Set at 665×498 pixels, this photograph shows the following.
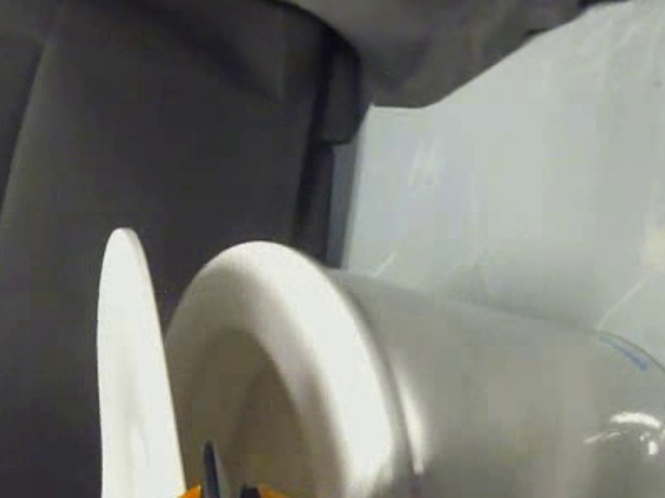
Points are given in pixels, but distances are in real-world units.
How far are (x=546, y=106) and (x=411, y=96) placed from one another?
293 millimetres

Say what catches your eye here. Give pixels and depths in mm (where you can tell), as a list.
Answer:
- pale floor (657,150): 460 mm
- toilet lid (130,396)
- toilet bowl (438,438)

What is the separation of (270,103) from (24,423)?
63.4cm

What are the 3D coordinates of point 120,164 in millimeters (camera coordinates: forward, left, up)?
(667, 270, 129)

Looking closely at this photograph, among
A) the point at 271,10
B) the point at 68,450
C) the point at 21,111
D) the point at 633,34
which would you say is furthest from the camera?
the point at 271,10

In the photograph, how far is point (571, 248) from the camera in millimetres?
540

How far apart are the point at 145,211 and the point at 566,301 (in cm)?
52.5

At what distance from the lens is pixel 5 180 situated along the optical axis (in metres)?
0.592

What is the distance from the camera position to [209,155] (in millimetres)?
732

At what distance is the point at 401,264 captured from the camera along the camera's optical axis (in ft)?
2.540

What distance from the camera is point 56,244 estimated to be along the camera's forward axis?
2.082 ft

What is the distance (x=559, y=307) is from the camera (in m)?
0.538

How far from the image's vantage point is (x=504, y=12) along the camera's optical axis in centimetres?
64.2

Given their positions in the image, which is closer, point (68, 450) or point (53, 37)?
point (53, 37)

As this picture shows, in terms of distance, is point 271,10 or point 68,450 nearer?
point 68,450

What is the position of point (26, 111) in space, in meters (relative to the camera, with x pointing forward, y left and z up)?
(0.595, 0.374, 0.205)

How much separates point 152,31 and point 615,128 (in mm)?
592

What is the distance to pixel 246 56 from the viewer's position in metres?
0.750
